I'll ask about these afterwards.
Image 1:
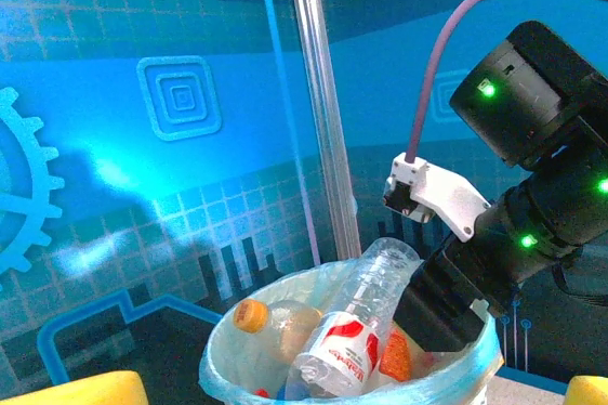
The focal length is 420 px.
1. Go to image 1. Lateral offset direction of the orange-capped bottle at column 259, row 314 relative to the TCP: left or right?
Relative to the end effector, the orange-capped bottle at column 259, row 314 falls on the left.
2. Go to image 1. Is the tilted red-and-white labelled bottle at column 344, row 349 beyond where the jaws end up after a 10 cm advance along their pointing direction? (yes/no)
Yes
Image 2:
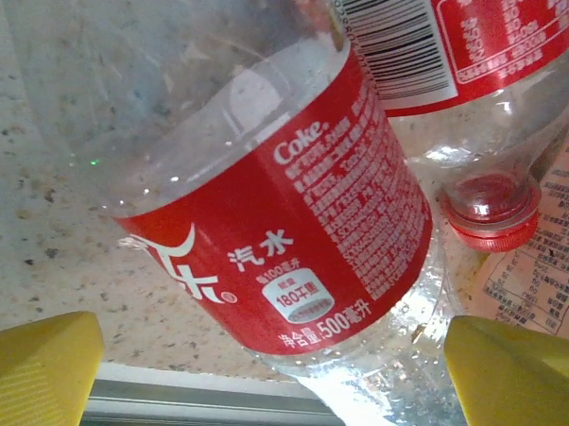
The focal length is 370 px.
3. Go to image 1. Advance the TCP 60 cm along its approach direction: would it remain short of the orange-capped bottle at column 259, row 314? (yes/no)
No
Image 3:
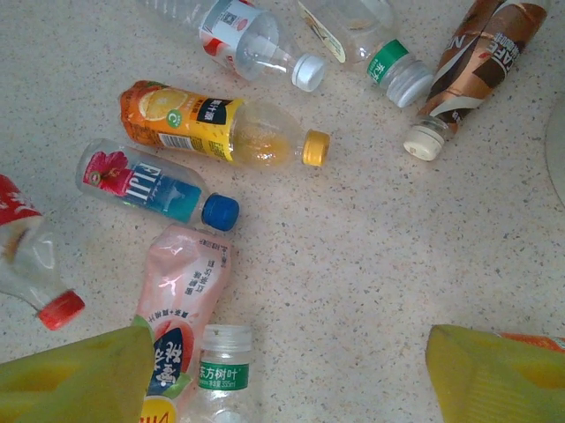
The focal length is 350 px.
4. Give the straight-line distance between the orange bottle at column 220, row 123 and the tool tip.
The distance separating the orange bottle at column 220, row 123 from the fingertips is 24 cm.
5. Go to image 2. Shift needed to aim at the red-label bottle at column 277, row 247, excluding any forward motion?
Along its own axes, the gripper should go toward the red-label bottle at column 277, row 247 by 0 cm to the right and 3 cm up.
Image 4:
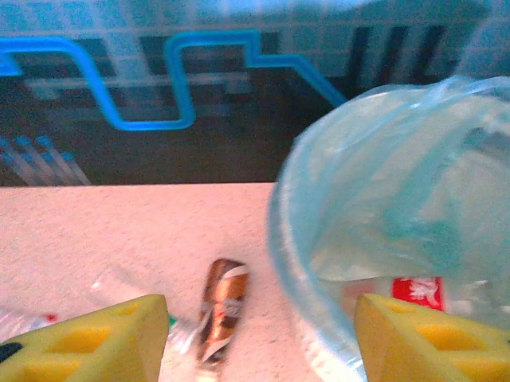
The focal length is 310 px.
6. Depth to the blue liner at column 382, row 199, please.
The camera's distance to the blue liner at column 382, row 199 comes out to 39 cm.
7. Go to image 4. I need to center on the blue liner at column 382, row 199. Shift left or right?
The blue liner at column 382, row 199 is positioned to the gripper's right.
